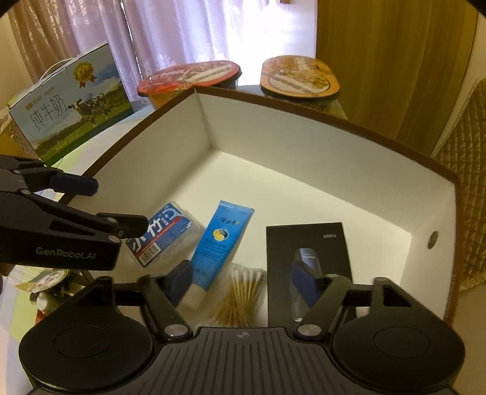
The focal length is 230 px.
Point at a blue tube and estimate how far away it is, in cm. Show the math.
Location: (225, 228)
Edge pixels: (202, 235), (231, 250)
Span in pixels = √((231 - 202)² + (250 - 235)²) = 33 px
Real span ≈ 3.8 cm
Depth = focal length × real span / span in pixels = 230 × 3.8 / 33 = 26.5 cm
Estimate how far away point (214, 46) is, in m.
1.039
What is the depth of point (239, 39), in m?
0.998
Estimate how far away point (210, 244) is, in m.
0.253
